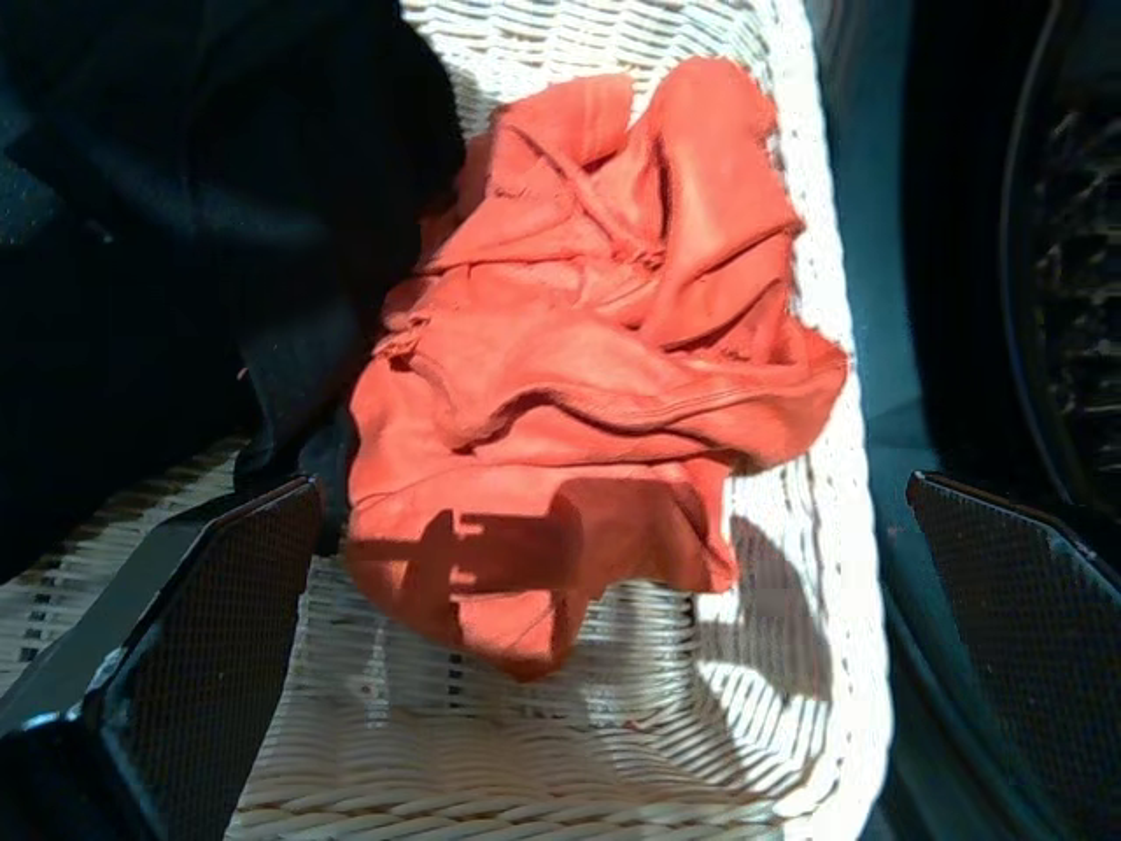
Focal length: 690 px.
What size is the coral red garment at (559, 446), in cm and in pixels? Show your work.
Actual span ≈ 20.3 cm
Edge pixels: (453, 645), (754, 85)
Apparent span = √((754 − 453)² + (645 − 85)²) = 636 px
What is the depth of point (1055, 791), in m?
0.08
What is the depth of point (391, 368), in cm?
22.4
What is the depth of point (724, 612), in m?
0.23
